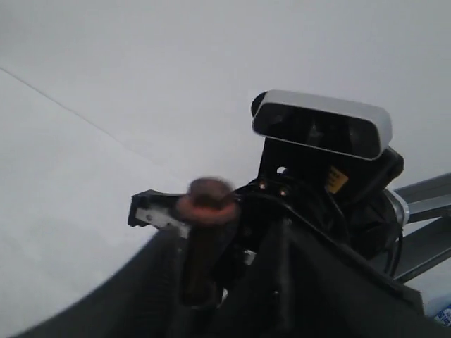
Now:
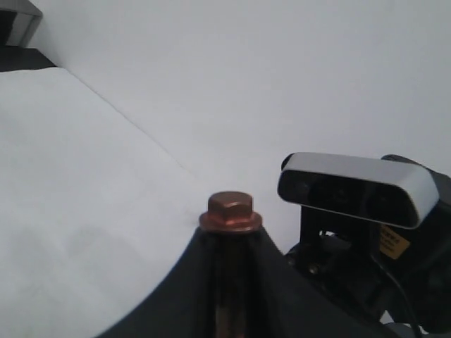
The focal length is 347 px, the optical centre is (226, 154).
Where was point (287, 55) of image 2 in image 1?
[211, 25]
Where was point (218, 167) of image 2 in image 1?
[162, 143]
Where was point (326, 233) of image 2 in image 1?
moved
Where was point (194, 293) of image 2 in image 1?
on the gripper
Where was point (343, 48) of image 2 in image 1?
[263, 14]
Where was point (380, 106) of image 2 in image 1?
[304, 67]
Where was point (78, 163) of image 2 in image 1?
[12, 157]
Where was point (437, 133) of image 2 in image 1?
[356, 86]
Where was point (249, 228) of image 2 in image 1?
on the gripper
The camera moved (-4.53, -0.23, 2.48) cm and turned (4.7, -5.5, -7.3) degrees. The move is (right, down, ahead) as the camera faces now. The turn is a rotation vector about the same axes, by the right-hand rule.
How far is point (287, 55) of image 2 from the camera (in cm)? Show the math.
Same point in image 1: (211, 25)
Lens distortion: small
With the camera's turn undone = (211, 25) rotated by (-4.7, 5.5, 7.3) degrees = (259, 57)
Parallax in x = 259 - 287 = -28 px
Pixels from centre = 259 - 226 = 33 px
Depth = (focal length * move right - pixels from centre * move ahead) / parallax = (347 * (-4.53) - 33 * 2.48) / (-28) = (-1571.91 - 81.84) / (-28) = -1653.75 / (-28) = 59.1 cm
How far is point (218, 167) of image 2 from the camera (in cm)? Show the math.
Same point in image 1: (162, 143)
Lens distortion: small
With the camera's turn undone = (162, 143) rotated by (-4.7, 5.5, 7.3) degrees = (196, 166)
Parallax in x = 196 - 218 = -22 px
Pixels from centre = 196 - 226 = -30 px
Depth = (focal length * move right - pixels from centre * move ahead) / parallax = (347 * (-4.53) - (-30) * 2.48) / (-22) = (-1571.91 - (-74.4)) / (-22) = -1497.51 / (-22) = 68.1 cm
